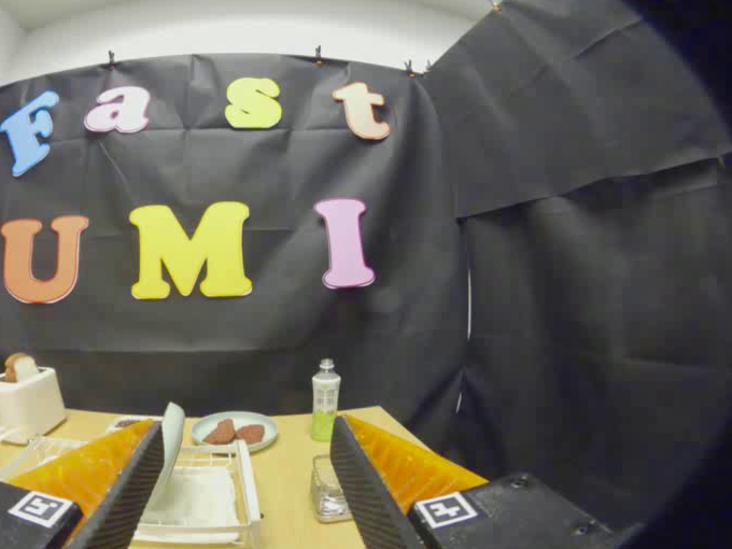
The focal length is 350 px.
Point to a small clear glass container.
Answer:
[327,501]

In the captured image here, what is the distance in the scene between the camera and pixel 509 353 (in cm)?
94.2

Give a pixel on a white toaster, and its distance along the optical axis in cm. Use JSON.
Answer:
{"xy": [23, 400], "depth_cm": 37.8}

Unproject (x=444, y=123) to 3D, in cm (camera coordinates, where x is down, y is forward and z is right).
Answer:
(-62.9, 116.0, 33.6)

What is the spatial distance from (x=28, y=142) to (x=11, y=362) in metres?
0.83

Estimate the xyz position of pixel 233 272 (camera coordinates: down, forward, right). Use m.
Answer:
(-0.006, 0.896, -0.359)

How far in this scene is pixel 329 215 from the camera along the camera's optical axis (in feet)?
3.33

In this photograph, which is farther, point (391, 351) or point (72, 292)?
point (391, 351)

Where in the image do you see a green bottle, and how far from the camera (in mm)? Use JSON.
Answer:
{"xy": [324, 400], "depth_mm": 675}

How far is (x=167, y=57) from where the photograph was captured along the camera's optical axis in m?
0.84

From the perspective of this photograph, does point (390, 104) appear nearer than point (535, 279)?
No

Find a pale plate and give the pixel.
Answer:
(170,455)

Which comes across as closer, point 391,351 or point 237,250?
point 237,250

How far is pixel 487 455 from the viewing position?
0.92 metres

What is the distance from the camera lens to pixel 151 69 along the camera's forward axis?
813 millimetres

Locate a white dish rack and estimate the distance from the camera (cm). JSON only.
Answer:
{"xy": [207, 509], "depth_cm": 35.1}

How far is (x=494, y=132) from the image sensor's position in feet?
3.10

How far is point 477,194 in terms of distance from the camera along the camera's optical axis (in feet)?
3.51

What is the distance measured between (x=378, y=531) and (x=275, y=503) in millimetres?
489

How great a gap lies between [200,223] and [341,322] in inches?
20.42

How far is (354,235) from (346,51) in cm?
89.6

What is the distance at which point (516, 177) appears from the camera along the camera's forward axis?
0.90m
